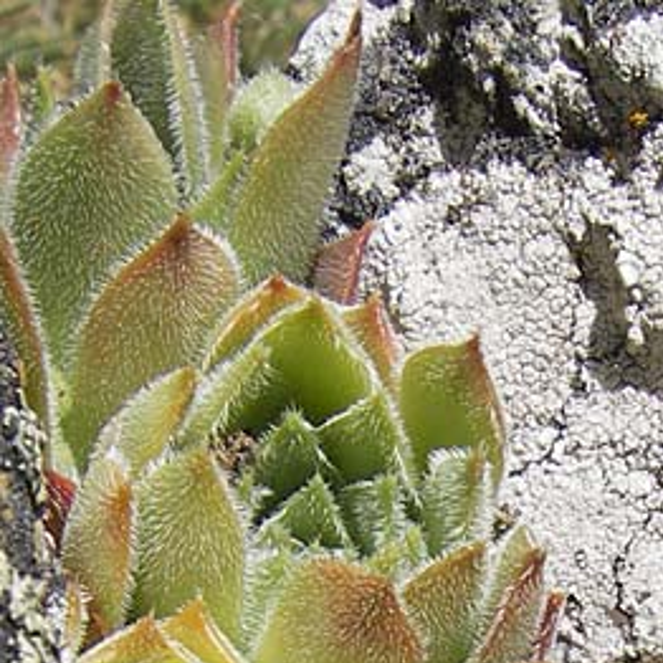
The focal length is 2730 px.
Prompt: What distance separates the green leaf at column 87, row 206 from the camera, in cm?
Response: 23.2 cm

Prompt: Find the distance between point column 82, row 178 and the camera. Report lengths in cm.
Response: 23.1 cm

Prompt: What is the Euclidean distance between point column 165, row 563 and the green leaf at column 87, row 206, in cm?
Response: 3.2 cm

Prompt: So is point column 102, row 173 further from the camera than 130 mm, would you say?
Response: yes

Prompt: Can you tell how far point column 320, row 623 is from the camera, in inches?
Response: 8.7 in

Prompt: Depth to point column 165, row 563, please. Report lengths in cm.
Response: 22.3 cm

